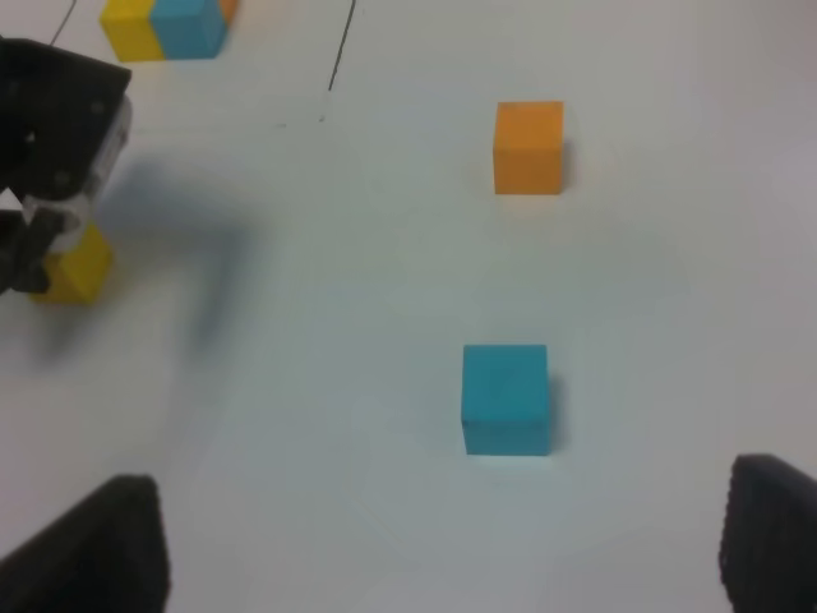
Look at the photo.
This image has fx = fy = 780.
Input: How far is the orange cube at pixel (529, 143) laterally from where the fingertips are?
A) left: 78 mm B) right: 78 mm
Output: B) right: 78 mm
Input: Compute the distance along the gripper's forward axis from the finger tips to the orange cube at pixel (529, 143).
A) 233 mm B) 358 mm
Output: B) 358 mm
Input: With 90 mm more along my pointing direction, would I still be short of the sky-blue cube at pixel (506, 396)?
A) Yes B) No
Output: A) Yes
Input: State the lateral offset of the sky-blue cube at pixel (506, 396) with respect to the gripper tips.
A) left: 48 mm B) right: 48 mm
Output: B) right: 48 mm
